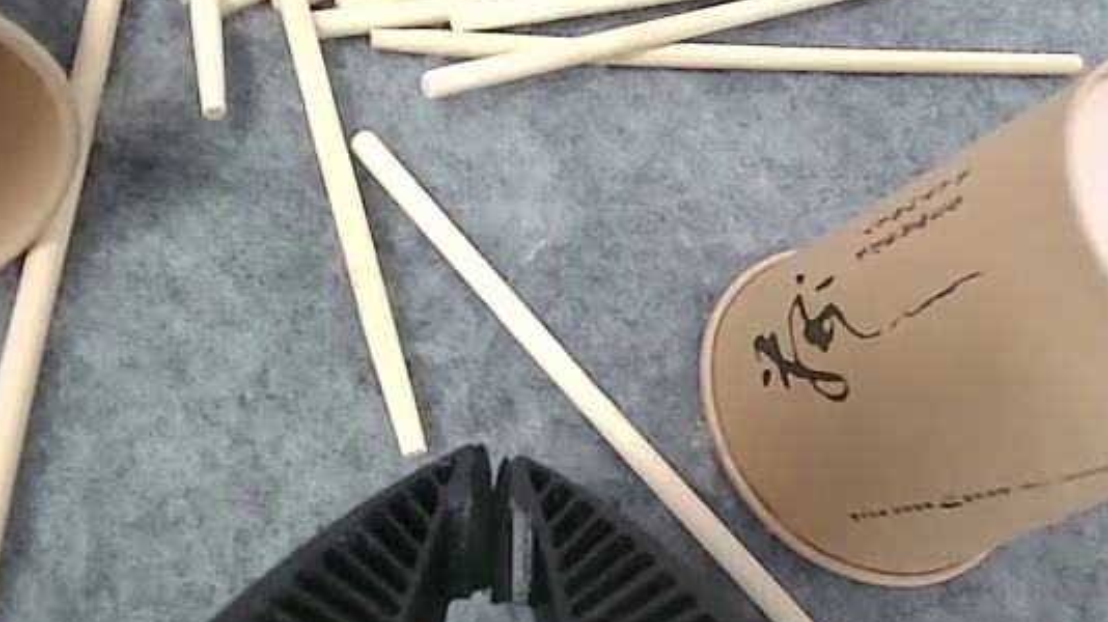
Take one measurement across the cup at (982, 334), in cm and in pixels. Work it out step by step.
True size ≈ 5.8 cm
Opposite edges: (938, 164), (1033, 528)
Size in the image = √((1033 - 938)² + (528 - 164)²) = 376 px
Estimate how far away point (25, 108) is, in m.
0.15
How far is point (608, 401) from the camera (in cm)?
17.7
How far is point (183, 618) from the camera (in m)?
0.15
